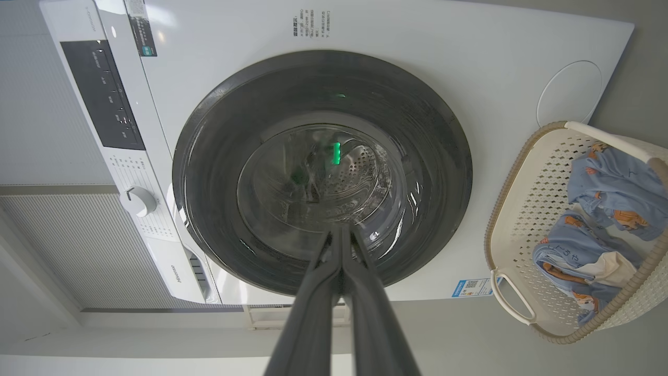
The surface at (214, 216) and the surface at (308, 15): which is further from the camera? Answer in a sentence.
That's the surface at (214, 216).
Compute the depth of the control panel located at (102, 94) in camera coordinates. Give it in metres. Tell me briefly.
0.328 m.
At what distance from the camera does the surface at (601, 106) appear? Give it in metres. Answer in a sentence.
Its depth is about 0.389 m.
